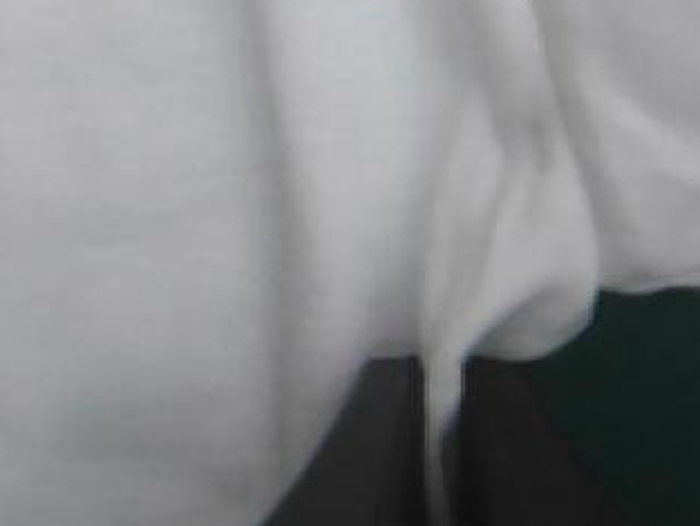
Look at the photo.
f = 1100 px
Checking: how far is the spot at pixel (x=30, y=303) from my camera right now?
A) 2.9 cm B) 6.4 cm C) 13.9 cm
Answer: C) 13.9 cm
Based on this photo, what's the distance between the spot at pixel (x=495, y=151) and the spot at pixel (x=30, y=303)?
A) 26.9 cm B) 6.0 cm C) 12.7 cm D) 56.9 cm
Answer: B) 6.0 cm
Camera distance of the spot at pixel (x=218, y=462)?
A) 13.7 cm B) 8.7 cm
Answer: A) 13.7 cm
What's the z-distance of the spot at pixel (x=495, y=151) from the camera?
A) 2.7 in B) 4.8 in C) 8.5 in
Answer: B) 4.8 in
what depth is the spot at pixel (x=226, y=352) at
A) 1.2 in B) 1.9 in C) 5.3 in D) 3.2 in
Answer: C) 5.3 in
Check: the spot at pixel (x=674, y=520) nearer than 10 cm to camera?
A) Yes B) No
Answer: B) No
